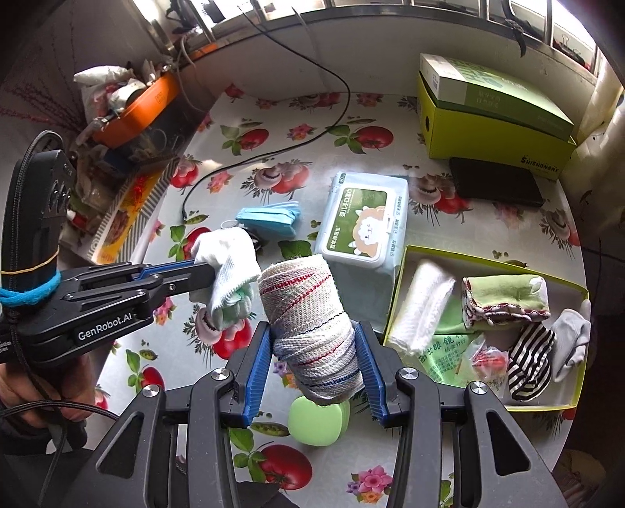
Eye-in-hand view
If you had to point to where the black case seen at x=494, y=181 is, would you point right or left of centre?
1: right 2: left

1

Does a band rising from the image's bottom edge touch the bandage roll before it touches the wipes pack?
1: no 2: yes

2

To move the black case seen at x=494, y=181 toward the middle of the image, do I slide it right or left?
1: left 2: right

1

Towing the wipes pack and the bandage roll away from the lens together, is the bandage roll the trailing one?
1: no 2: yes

2

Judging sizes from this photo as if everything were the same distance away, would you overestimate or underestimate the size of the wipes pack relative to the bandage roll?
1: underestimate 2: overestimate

1

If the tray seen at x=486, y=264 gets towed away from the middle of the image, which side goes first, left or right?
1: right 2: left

1

